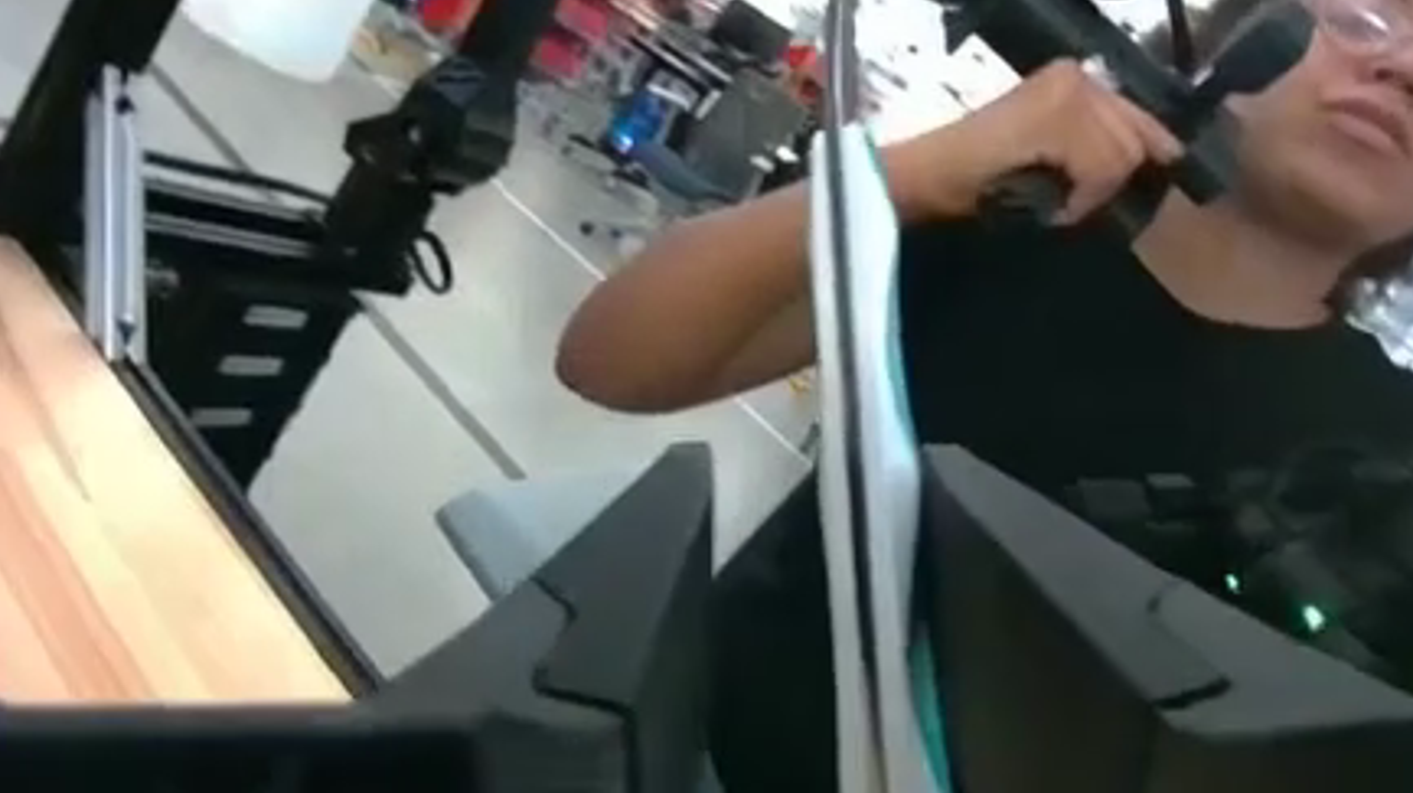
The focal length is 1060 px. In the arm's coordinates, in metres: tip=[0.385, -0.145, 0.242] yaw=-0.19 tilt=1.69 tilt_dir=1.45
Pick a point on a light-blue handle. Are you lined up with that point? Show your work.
Light-blue handle: pixel (899, 536)
Where the gripper would land if lowered vertically: (818, 487)
Error right in the picture ≈ 0.006 m
Error up in the picture ≈ -0.012 m
Picture right, in the arm's axes = (cos(yaw), sin(yaw)) = (cos(-0.19), sin(-0.19)) = (0.982, -0.189)
Picture up, in the arm's axes = (-sin(yaw), cos(yaw)) = (0.189, 0.982)
Move = error right · picture right + error up · picture up = 0.006 · (0.982, -0.189) + (-0.012) · (0.189, 0.982) = (0.004, -0.013) m
Target = tip + move = (0.385, -0.145) + (0.004, -0.013) = (0.389, -0.158) m
Length of the move = √(0.004² + (-0.013)²) = 0.014 m
Lined up (within 0.02 m)? 0.014 < 0.02, so yes
